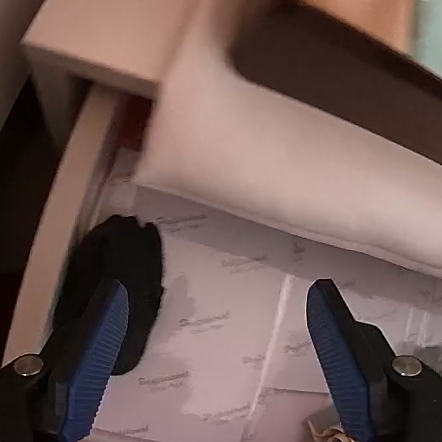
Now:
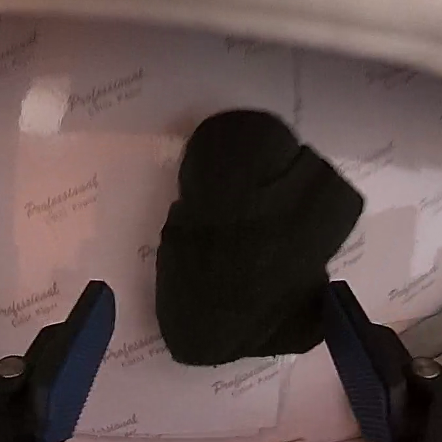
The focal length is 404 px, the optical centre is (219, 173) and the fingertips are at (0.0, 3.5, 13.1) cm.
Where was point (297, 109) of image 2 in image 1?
[296, 251]
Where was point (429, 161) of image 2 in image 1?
[378, 293]
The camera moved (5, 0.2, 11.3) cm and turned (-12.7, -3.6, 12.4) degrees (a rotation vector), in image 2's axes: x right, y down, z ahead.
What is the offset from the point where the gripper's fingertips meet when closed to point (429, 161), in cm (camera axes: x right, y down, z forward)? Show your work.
Match in image 1: (378, 293)
Lens distortion: too large to triangulate
Estimated depth ≈ 20.9 cm
Right of the camera ≈ 12.0 cm
Down from the camera ≈ -0.7 cm
From the fingertips = (right, down, depth) - fingertips = (12.0, -0.7, 20.9) - (0.0, 3.5, 13.1) = (12.0, -4.2, 7.8) cm
Would the fingertips close on that exact spot? no
